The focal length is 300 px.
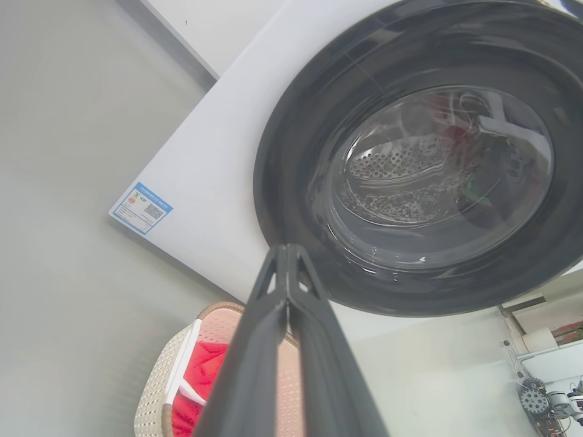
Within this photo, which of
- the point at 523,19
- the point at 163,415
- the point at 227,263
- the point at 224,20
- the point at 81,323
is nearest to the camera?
the point at 523,19

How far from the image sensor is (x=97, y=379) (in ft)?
1.36

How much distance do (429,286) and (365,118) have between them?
30.4 centimetres

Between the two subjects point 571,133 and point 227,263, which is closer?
point 571,133

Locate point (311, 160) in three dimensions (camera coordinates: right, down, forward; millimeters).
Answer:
(26, -76, 396)

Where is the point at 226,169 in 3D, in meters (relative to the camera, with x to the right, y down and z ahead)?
(-0.096, -0.072, 0.445)

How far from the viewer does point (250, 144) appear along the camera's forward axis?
0.42m

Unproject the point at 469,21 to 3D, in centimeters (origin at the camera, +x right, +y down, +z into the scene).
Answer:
(16.4, -18.3, 27.5)

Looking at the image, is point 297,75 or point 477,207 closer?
point 297,75

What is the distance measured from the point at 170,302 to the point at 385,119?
487 millimetres

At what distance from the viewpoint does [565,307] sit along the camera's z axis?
13.913 feet

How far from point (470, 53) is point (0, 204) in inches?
25.61

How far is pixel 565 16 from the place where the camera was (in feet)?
0.84

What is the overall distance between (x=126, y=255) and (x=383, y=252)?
464mm

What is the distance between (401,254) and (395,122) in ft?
0.75

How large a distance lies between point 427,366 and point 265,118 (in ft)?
4.59

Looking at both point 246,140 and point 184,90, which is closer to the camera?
point 246,140

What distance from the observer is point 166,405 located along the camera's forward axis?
0.34m

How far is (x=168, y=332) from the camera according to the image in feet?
1.74

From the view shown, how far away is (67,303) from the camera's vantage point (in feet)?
1.43

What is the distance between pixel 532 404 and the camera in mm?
2968

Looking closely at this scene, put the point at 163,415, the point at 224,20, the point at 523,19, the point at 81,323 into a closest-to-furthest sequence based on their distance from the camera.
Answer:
the point at 523,19
the point at 163,415
the point at 81,323
the point at 224,20

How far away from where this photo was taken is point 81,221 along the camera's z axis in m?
0.52
